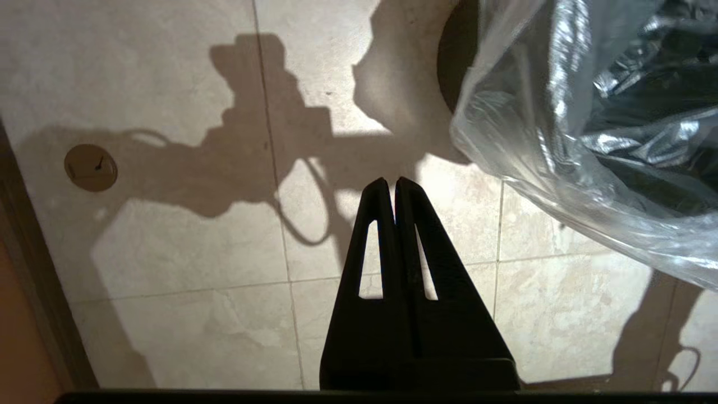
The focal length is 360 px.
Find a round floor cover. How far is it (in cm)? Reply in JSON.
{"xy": [90, 167], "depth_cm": 44.5}
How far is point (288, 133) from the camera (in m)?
0.457
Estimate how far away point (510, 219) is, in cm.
51.5
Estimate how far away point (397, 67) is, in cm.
44.6
